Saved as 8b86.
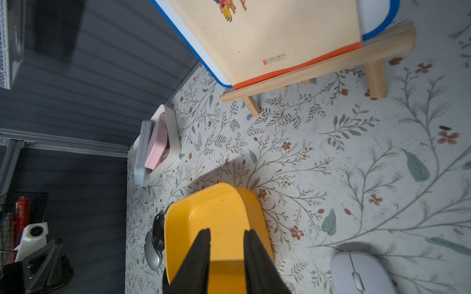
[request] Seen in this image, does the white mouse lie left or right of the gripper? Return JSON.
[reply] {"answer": "right"}
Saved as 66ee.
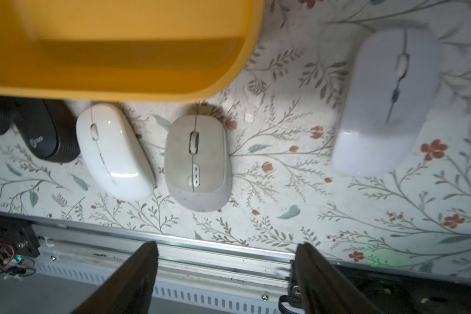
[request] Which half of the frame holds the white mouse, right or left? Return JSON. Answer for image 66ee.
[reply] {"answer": "right"}
